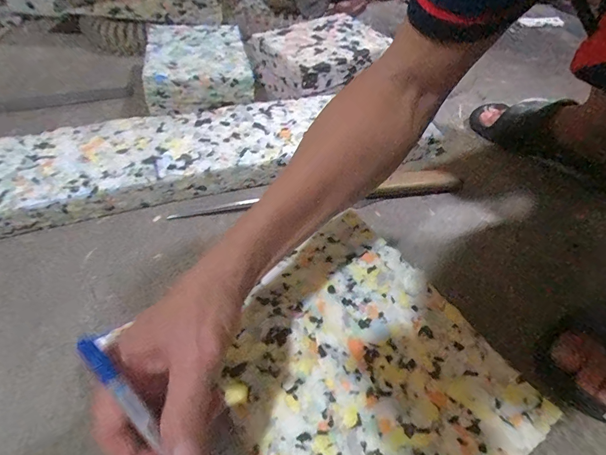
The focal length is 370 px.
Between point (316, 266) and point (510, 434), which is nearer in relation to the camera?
point (510, 434)

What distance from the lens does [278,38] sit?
2.156 ft

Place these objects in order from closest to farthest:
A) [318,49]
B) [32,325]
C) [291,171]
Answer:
[291,171]
[32,325]
[318,49]

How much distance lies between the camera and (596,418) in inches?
13.52

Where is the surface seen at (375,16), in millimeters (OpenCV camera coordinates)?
(196, -572, 999)

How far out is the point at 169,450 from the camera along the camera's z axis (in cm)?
19.4

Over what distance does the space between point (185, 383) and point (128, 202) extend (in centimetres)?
33.6

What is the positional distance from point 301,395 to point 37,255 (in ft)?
1.16

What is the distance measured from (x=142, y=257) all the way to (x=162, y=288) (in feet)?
0.16

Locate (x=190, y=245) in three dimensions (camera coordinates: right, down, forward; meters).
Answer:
(-0.141, 0.022, 0.461)

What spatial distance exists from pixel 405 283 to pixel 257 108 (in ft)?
1.20

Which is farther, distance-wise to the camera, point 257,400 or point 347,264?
point 347,264

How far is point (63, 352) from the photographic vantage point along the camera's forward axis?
0.36 metres

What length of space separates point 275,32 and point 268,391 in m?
0.61

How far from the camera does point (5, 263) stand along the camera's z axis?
42.6 centimetres

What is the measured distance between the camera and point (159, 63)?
569mm

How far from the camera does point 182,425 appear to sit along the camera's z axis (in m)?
0.20

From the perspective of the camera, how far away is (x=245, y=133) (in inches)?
21.33

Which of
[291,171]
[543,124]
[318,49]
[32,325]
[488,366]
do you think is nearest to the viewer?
[291,171]

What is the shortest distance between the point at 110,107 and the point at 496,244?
2.142ft

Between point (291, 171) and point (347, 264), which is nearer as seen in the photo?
point (291, 171)

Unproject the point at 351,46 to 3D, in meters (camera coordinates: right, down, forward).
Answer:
(0.085, -0.317, 0.647)

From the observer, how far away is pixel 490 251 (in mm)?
480
